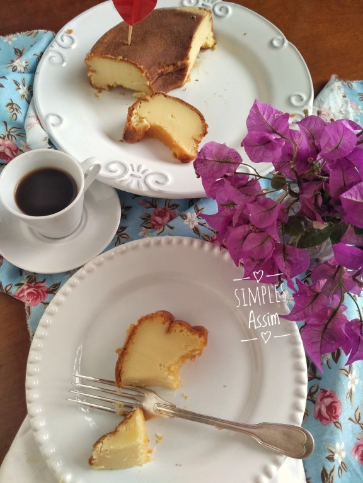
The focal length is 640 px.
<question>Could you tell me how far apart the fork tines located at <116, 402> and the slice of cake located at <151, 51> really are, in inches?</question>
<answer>14.5 inches</answer>
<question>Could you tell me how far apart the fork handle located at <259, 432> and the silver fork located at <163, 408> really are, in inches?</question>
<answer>2.9 inches</answer>
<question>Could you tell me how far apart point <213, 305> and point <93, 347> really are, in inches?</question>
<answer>4.1 inches</answer>
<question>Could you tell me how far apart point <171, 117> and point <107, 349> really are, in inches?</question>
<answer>9.7 inches</answer>
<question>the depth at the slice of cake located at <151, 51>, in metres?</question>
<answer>0.671 metres</answer>
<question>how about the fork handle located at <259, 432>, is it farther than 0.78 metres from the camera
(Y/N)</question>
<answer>N</answer>
